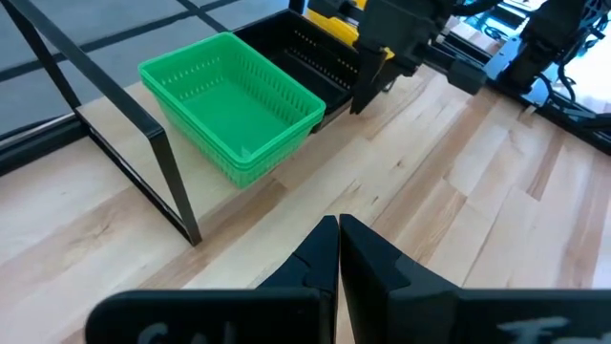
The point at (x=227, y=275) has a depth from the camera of 12 inches.
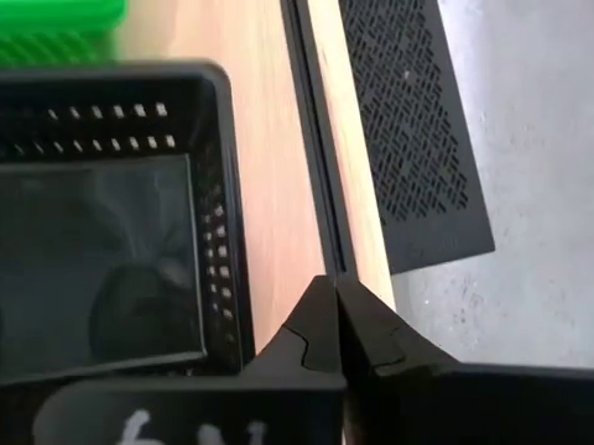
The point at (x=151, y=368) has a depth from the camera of 6 inches.
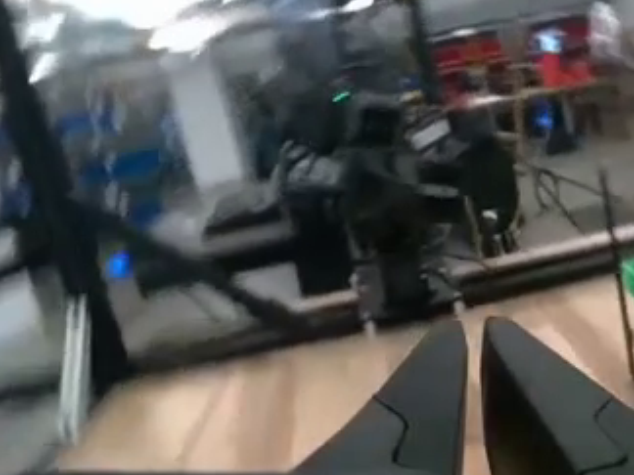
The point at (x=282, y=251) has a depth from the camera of 47 inches.
